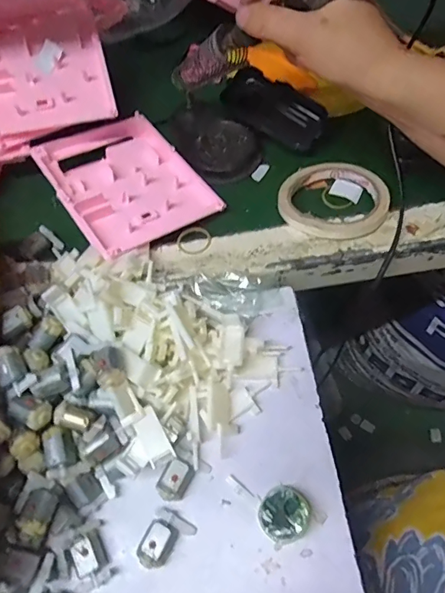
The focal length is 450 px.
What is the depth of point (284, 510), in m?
0.30
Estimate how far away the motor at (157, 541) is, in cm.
30.8
